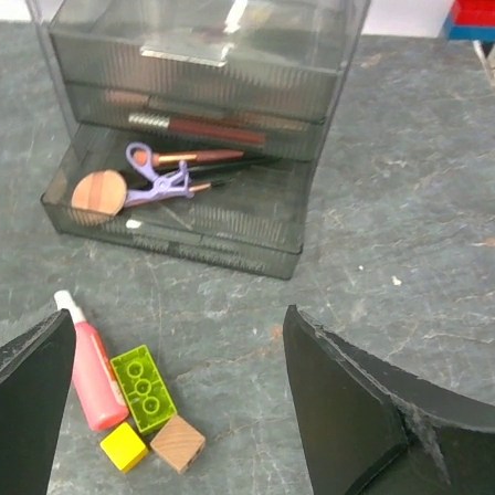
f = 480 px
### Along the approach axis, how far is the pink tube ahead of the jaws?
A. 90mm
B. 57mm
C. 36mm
A

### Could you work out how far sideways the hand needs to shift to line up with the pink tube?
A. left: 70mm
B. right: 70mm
A

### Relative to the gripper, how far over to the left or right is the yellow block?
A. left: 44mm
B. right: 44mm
A

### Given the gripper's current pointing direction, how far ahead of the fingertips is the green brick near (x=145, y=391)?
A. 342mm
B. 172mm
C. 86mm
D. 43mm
C

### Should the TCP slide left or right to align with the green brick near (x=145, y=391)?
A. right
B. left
B

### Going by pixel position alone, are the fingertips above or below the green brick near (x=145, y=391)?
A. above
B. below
A

